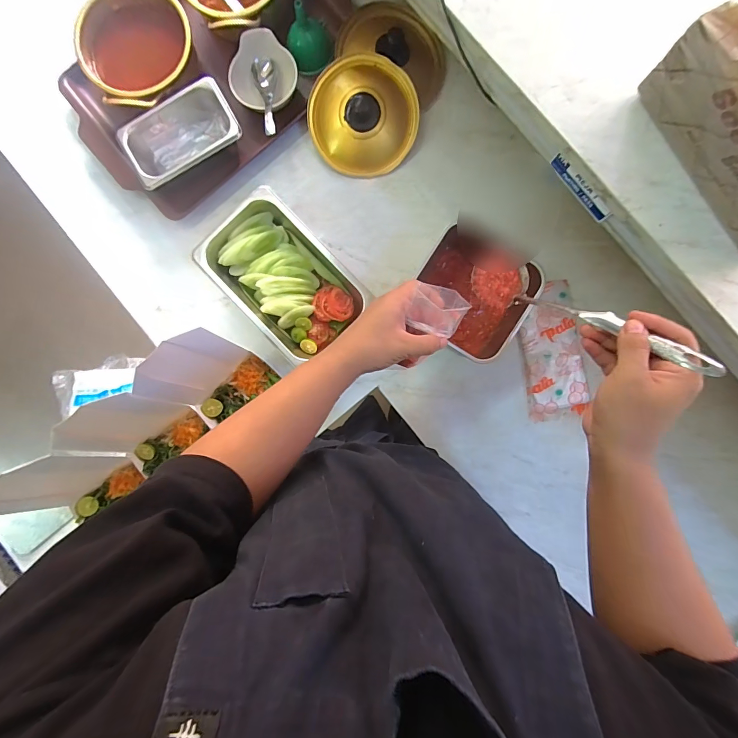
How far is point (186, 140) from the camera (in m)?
0.56
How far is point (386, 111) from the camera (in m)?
0.57
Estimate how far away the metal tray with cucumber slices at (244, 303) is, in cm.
59.2
